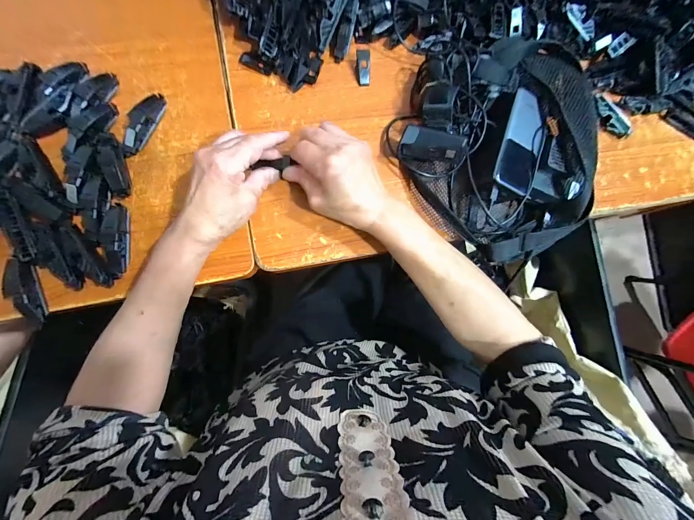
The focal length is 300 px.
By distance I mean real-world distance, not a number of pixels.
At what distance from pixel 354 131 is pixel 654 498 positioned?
406 mm

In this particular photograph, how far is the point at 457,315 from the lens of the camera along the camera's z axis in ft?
1.043

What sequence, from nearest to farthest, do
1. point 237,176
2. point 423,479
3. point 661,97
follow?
point 423,479 < point 237,176 < point 661,97

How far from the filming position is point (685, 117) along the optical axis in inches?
17.33

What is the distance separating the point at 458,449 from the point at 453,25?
48.0cm

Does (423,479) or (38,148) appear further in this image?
(38,148)

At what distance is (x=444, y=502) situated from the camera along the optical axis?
170mm

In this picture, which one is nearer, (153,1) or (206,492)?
(206,492)

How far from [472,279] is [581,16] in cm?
43.4

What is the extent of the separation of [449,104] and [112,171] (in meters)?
0.384

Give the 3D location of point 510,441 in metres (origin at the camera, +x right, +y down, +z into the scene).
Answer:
(0.122, 0.136, 0.221)

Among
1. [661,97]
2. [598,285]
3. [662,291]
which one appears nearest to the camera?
[661,97]

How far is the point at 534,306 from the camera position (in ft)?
2.992

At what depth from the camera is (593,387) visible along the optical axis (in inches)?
29.84

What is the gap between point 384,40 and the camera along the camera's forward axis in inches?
16.05

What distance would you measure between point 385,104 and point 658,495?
433mm

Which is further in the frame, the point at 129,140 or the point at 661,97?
the point at 661,97

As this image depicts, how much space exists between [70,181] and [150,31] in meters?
0.217

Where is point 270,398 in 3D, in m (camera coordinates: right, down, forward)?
(-0.070, 0.127, 0.271)

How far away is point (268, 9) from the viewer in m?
0.354

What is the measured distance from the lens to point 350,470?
0.654ft

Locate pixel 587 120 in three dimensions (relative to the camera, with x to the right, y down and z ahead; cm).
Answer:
(29.5, -17.2, 36.3)

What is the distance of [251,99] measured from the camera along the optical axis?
37.3 centimetres
